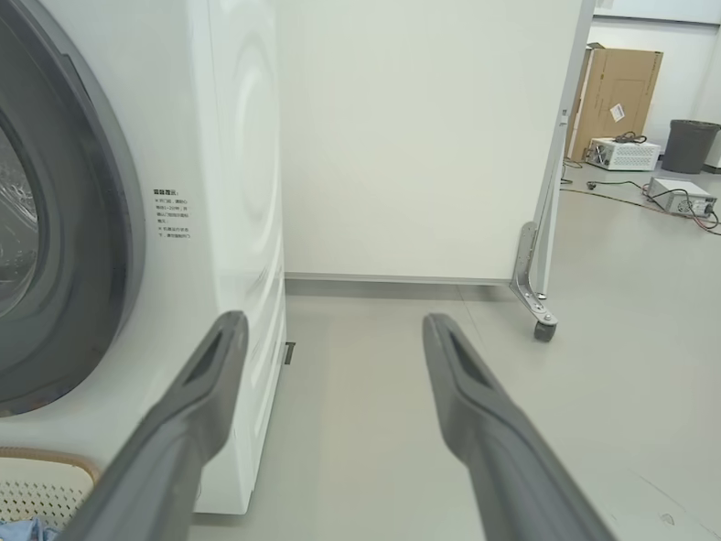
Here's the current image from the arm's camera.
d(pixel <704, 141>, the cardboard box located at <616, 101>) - 50.8 centimetres
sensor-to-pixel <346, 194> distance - 103.2 centimetres
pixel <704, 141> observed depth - 258.3 centimetres
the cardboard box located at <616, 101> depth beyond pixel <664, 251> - 121.4 centimetres
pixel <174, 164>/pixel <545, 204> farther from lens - Pixel <545, 204>
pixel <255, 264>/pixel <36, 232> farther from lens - Pixel <255, 264>
